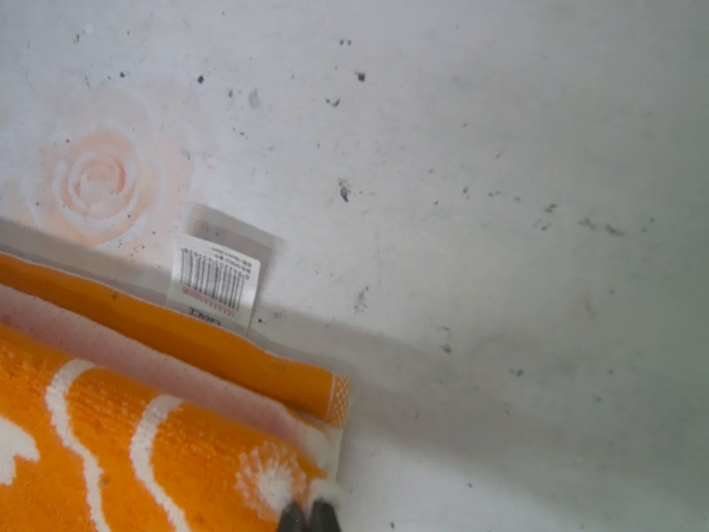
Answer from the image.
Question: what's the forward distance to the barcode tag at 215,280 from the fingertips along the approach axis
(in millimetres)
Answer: Approx. 62 mm

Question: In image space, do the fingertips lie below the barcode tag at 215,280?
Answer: Yes

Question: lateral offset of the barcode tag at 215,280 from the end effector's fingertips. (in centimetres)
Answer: 2.8 cm left

